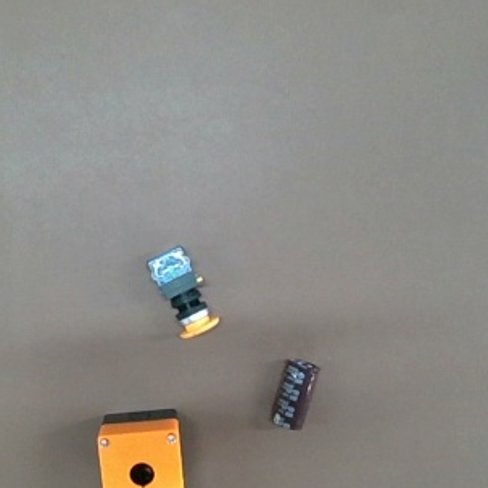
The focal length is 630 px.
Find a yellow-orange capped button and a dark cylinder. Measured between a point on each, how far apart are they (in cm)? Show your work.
Yellow-orange capped button: at (181, 292), depth: about 55.4 cm
Dark cylinder: at (292, 393), depth: about 57.4 cm
Gap across the image: about 13.8 cm
Depth gap = 57.4 - 55.4 = 2.0 cm
Straight-line distance = sqrt(gap across the image^2 + depth gap^2) = sqrt(13.8^2 + 2.0^2) = 13.9 cm
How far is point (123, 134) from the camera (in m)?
0.555
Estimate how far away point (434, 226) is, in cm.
56.9
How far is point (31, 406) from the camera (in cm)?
60.2
